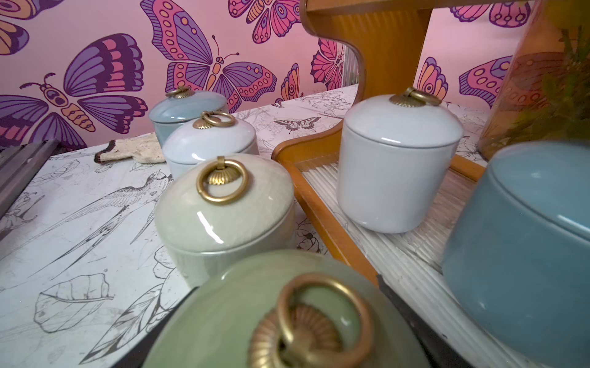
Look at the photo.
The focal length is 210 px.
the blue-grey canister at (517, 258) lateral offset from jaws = Right by 3.9 in.
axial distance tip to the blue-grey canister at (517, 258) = 0.2 in.
